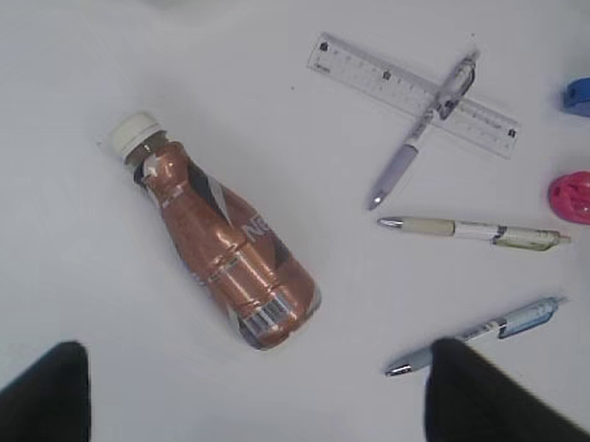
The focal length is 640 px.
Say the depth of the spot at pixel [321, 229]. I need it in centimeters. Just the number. 45
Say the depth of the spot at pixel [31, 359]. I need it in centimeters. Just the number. 39
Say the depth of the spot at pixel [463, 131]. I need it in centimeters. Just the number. 48
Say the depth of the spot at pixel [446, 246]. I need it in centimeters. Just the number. 47
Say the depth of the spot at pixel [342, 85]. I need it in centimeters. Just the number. 47
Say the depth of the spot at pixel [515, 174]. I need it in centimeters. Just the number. 49
